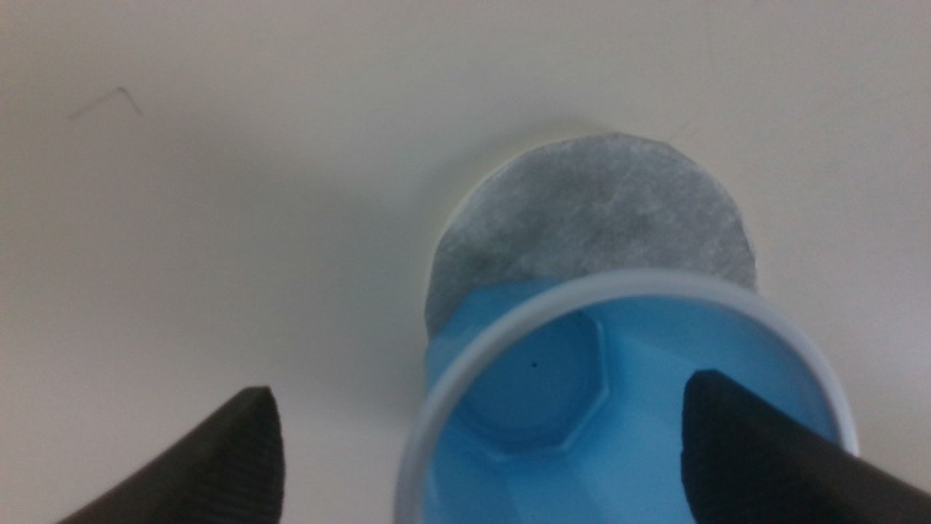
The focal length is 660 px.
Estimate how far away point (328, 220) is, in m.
0.173
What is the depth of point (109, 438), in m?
0.164
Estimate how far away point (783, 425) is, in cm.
9.4
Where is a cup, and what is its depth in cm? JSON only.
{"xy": [584, 422], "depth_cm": 19.0}
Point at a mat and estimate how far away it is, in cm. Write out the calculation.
Position in the image: (597, 204)
Endpoints: (437, 248), (735, 203)
Size in the image = sqrt((735 - 437)^2 + (248 - 203)^2) = 301 px
Physical size: about 8.4 cm
Depth = focal length * physical size / size in the image = 660 * 8.4 / 301 = 18.4 cm
